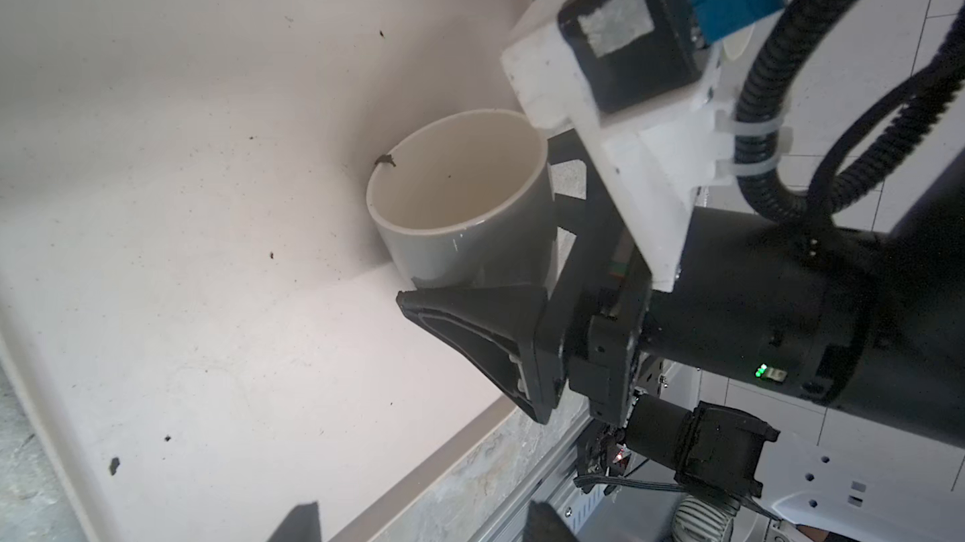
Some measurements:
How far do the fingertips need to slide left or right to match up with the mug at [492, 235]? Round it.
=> right: 1 inch
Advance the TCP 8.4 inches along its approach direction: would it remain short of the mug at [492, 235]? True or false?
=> false
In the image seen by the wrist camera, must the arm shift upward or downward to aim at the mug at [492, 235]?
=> up
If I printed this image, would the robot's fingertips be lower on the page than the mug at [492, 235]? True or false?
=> true
